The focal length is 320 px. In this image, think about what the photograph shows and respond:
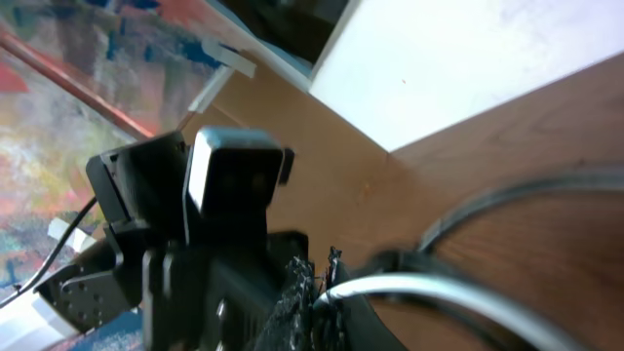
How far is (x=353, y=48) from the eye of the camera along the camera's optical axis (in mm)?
759

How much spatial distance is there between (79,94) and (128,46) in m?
0.199

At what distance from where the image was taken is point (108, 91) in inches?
36.40

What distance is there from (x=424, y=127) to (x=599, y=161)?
1.650 feet

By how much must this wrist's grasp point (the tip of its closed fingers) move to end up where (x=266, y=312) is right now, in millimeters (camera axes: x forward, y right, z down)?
(38, -18, 24)

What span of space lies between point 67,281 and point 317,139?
86.2 cm

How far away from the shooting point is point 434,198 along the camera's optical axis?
0.638 m

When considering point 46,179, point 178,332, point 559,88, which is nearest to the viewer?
point 178,332

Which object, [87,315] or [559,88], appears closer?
[87,315]

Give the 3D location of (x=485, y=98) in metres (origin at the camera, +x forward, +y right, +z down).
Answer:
(0.650, 0.364, -0.155)

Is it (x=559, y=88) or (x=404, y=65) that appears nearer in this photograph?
(x=559, y=88)

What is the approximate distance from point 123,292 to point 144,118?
0.838 m

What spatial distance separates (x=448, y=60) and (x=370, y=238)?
438 millimetres

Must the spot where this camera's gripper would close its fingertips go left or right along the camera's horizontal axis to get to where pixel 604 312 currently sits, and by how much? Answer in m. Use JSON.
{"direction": "right", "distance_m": 0.253}

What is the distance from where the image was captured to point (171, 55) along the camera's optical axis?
97.4 centimetres

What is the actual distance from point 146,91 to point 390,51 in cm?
71.5

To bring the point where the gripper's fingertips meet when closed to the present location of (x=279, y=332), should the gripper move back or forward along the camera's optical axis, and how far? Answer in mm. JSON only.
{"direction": "back", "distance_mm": 33}

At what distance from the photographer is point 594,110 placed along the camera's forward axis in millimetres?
415

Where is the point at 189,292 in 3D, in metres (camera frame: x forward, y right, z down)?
(0.153, -0.058, 0.057)

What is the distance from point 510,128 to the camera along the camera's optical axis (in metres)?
0.554

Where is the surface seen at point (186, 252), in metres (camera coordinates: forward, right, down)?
(0.154, -0.060, 0.038)

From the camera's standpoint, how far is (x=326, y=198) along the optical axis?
103.3 centimetres

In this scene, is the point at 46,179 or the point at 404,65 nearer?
the point at 404,65

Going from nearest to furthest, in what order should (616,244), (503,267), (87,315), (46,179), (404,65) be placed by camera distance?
1. (87,315)
2. (616,244)
3. (503,267)
4. (404,65)
5. (46,179)

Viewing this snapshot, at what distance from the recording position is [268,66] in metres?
1.036

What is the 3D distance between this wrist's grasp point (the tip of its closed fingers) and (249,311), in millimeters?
57

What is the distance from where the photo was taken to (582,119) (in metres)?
0.422
